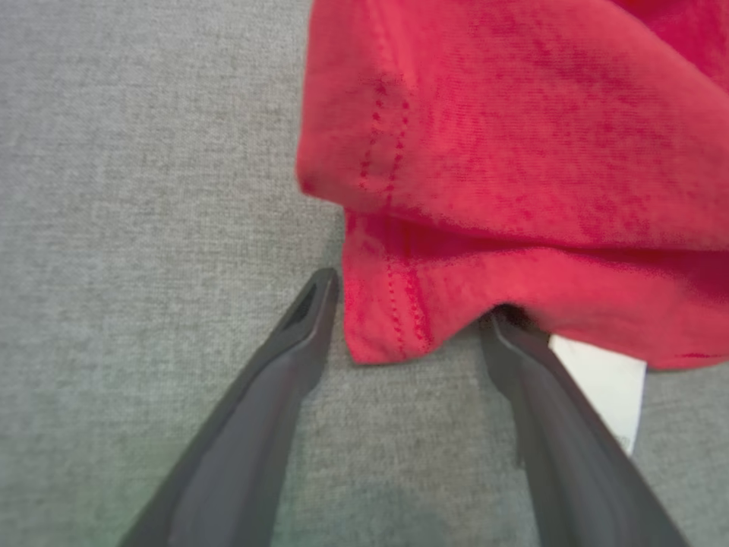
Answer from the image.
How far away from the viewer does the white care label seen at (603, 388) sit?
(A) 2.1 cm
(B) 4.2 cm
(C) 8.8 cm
C
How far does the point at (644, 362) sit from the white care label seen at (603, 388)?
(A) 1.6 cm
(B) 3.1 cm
A
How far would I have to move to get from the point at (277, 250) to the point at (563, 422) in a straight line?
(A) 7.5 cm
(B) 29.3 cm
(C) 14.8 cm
A
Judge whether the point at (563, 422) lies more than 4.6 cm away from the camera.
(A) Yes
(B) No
A
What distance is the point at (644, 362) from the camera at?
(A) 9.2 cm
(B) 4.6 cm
A
